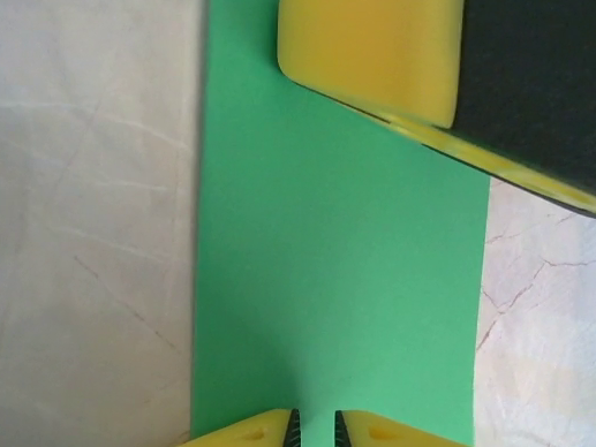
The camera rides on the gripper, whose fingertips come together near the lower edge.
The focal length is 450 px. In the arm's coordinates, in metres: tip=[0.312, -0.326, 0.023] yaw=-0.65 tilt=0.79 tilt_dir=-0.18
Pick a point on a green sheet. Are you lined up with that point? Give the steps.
Green sheet: pixel (340, 232)
Spot straight below the gripper: (300, 424)
Offset right in the picture ≈ 0.010 m
Offset up in the picture ≈ 0.041 m
Picture right, in the arm's axes = (cos(yaw), sin(yaw)) = (cos(-0.65), sin(-0.65)) = (0.796, -0.605)
Picture up, in the arm's axes = (-sin(yaw), cos(yaw)) = (0.605, 0.796)
Move = offset right × picture right + offset up × picture up = 0.010 × (0.796, -0.605) + 0.041 × (0.605, 0.796) = (0.033, 0.027) m
New position = tip + move = (0.312, -0.326) + (0.033, 0.027) = (0.345, -0.299) m
Length of the move = √(0.033² + 0.027²) = 0.043 m
Lined up (within 0.02 m)? 0.043 ≥ 0.02, so no
